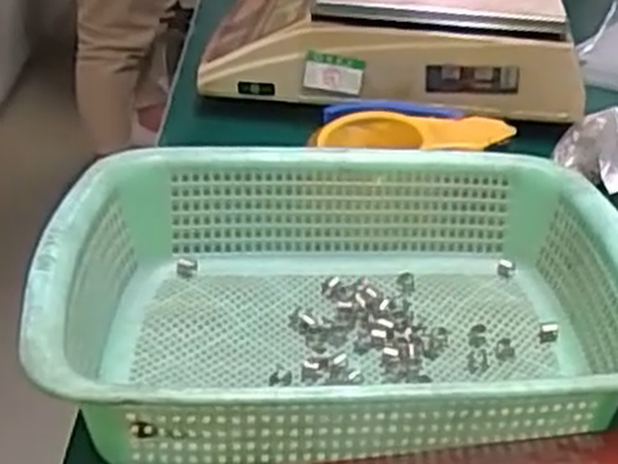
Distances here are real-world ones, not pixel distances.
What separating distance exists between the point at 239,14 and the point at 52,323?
1.600ft

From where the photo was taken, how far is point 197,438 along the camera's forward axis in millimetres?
390

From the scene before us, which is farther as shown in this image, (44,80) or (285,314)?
(44,80)

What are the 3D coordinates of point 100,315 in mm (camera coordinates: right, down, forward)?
(-101, 41, 456)

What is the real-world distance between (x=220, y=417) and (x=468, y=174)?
24.4 centimetres

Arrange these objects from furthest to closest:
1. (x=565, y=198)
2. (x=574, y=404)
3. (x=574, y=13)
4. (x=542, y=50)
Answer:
1. (x=574, y=13)
2. (x=542, y=50)
3. (x=565, y=198)
4. (x=574, y=404)

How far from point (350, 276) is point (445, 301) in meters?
0.06

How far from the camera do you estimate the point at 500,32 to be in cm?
70.6

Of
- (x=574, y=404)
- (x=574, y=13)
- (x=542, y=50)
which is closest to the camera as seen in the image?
(x=574, y=404)

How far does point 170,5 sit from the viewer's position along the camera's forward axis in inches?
85.63

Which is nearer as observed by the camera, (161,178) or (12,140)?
(161,178)

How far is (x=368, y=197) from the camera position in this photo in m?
0.55

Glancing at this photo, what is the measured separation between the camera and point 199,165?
0.54m

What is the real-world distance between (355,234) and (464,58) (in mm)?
229

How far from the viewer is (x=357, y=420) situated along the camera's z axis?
385 mm

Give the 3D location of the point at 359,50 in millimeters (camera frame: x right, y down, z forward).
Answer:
(41, -147, 716)

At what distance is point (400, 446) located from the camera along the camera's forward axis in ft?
1.30

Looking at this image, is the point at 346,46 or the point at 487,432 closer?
the point at 487,432

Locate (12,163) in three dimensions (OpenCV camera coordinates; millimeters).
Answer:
(-839, -198, 2677)

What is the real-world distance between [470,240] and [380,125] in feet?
0.43

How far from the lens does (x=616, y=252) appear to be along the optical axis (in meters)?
0.46

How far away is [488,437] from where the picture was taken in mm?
400

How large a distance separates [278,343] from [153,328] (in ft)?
0.23
